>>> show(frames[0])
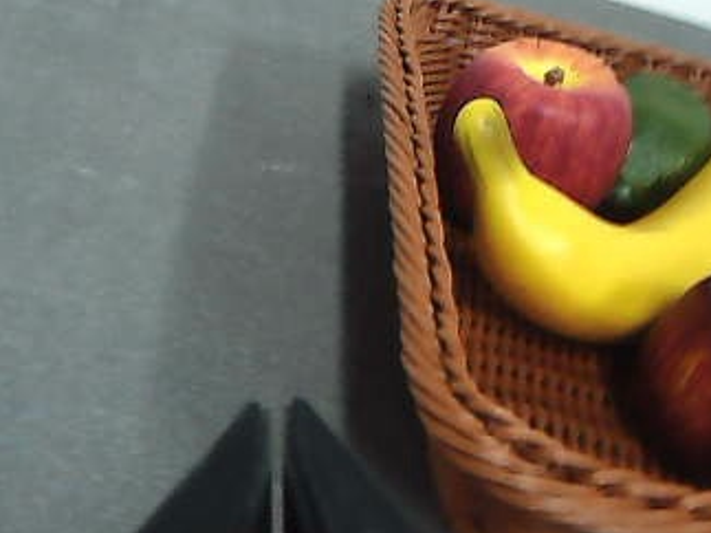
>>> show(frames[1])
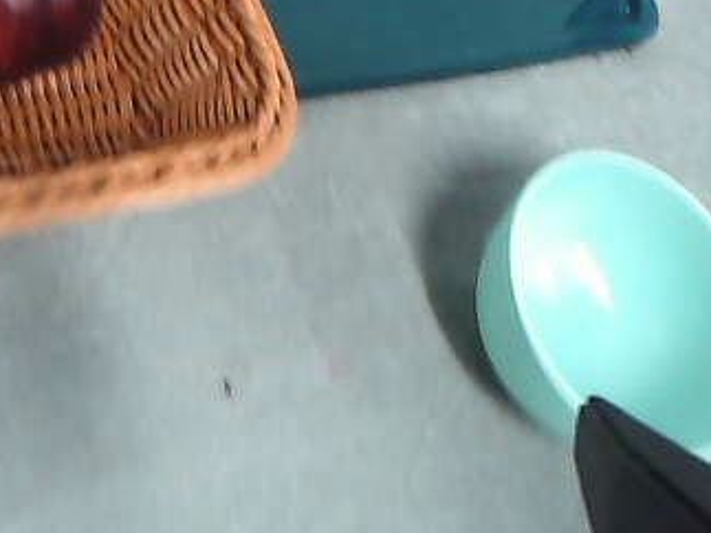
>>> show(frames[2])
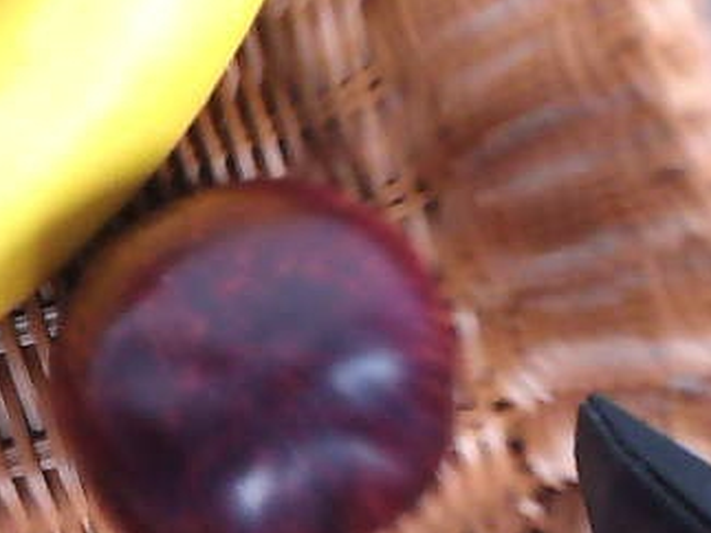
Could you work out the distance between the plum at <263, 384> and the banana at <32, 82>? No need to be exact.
Around 2 in.
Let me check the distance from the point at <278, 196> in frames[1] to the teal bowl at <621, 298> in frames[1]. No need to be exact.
Around 7 in.
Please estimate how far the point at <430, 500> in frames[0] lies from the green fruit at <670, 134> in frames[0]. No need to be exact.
Around 8 in.
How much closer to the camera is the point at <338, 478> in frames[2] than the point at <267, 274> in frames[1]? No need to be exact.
10 in.
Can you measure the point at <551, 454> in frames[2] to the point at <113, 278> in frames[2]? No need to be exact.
Around 4 in.
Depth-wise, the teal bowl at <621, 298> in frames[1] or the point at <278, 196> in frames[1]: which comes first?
The point at <278, 196> in frames[1].
